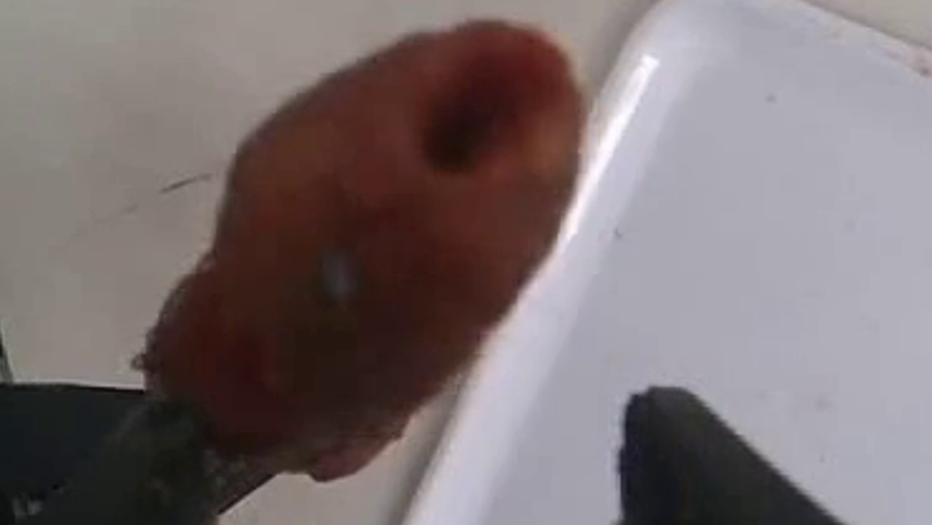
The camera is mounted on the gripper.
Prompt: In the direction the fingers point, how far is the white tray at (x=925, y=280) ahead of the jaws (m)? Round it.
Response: ~0.13 m.

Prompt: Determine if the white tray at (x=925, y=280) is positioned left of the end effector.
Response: No.

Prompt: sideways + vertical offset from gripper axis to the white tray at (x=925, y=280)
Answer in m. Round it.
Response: 0.11 m to the right; 0.05 m down.

